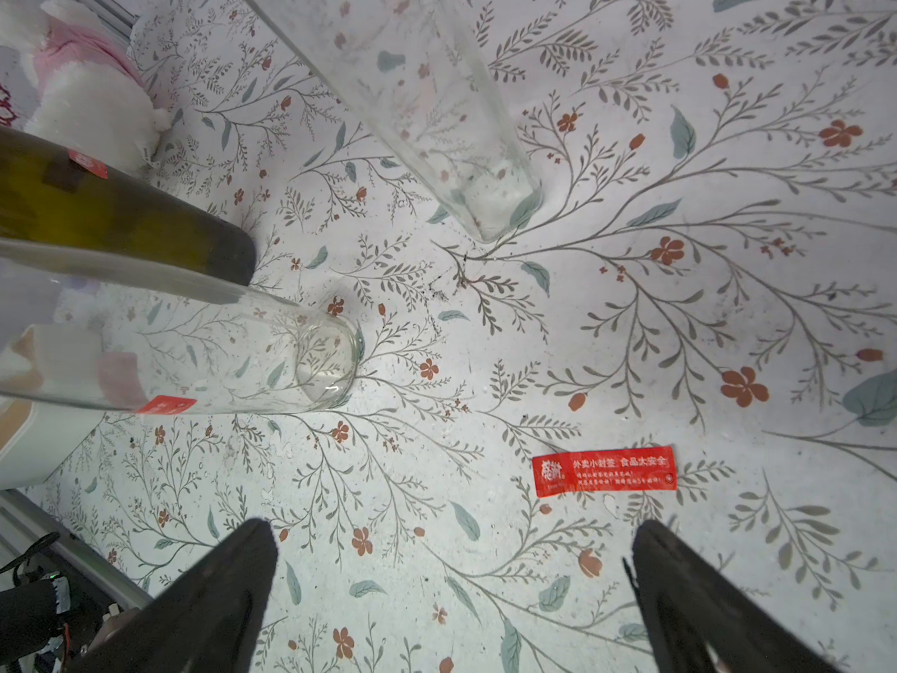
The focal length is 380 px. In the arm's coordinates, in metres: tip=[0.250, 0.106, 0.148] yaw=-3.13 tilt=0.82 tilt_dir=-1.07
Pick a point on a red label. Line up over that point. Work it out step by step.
Red label: at (605, 472)
Spot straight below the gripper: (562, 480)
Offset right in the picture ≈ 0.022 m
Offset up in the picture ≈ 0.004 m
Picture right, in the arm's axes = (cos(yaw), sin(yaw)) = (cos(-3.13), sin(-3.13)) = (-1.000, -0.012)
Picture up, in the arm's axes = (-sin(yaw), cos(yaw)) = (0.012, -1.000)
Move = offset right × picture right + offset up × picture up = 0.022 × (-1.000, -0.012) + 0.004 × (0.012, -1.000) = (-0.022, -0.004) m
Target = tip + move = (0.250, 0.106) + (-0.022, -0.004) = (0.228, 0.102) m
Distance to move = √((-0.022)² + (-0.004)²) = 0.022 m
Lined up already (within 0.02 m)? 0.022 ≥ 0.02, so no
